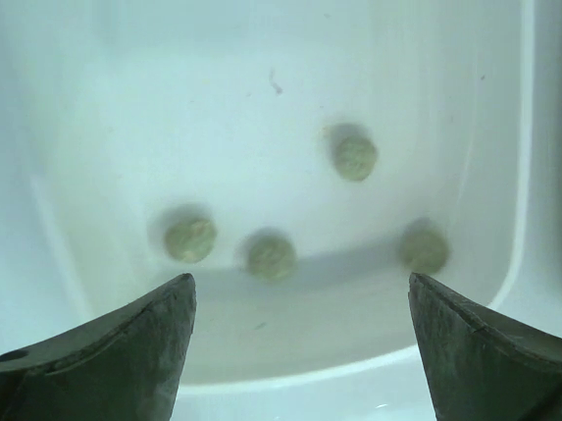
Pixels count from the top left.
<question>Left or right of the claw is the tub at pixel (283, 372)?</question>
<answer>left</answer>
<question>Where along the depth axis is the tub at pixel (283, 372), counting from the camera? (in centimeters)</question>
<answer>24.0 cm</answer>
